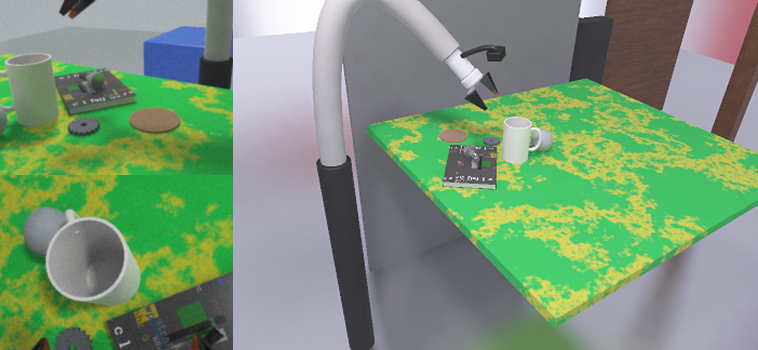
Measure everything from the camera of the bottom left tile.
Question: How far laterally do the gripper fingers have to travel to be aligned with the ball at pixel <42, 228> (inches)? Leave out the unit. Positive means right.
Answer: -3.6

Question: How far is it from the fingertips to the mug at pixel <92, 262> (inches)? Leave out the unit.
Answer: 8.2

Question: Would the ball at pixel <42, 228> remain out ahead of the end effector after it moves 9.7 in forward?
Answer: No

